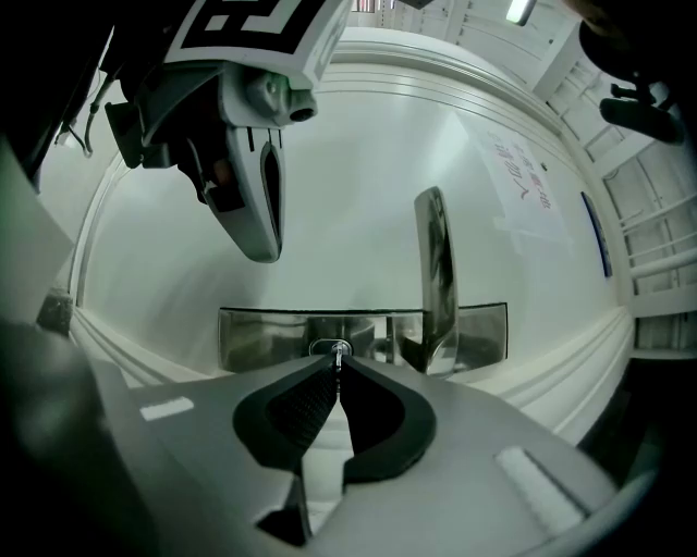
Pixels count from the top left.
0.062 m: is the lock plate at pixel (263,338) farther than that from the camera? Format: JSON
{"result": true}
What distance is the lever at pixel (436,260) from the camera at, in m? Format: JSON
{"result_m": 0.097}
how far away is the spot at (343,217) from the camera in this shot
Answer in m. Format: JSON
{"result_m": 0.177}
How far off is the spot at (398,203) from whoever took this picture, in m? Format: JSON
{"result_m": 0.178}
